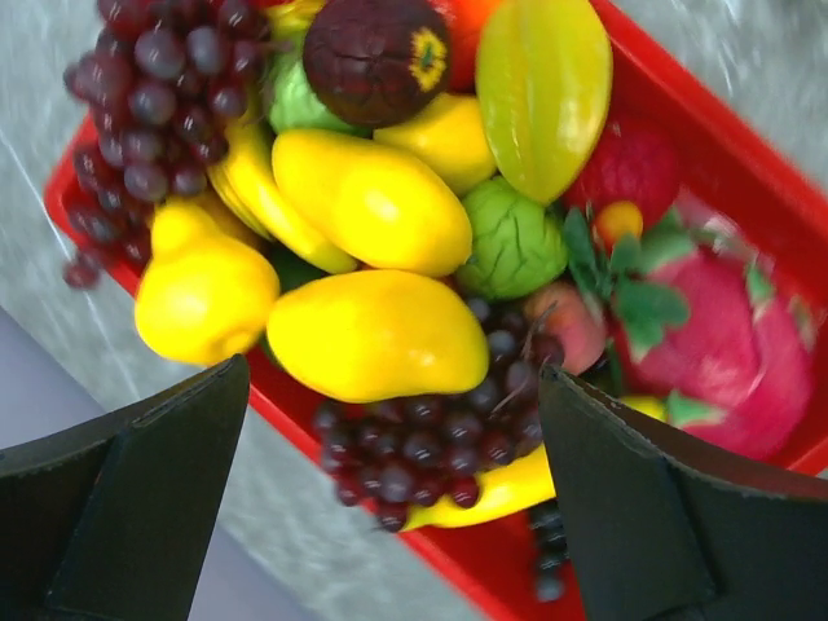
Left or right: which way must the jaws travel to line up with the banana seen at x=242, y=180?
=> Left.
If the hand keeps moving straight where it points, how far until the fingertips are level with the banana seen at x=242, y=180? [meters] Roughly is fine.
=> Approximately 0.16 meters.
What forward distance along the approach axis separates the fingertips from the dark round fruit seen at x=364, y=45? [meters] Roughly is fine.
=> Approximately 0.14 meters.
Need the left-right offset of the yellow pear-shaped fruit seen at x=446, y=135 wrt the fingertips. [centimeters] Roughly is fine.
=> 2 centimeters to the right.
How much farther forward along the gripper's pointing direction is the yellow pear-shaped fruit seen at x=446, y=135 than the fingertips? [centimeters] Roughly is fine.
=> Approximately 16 centimeters.
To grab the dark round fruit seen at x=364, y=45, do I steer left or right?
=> Left.
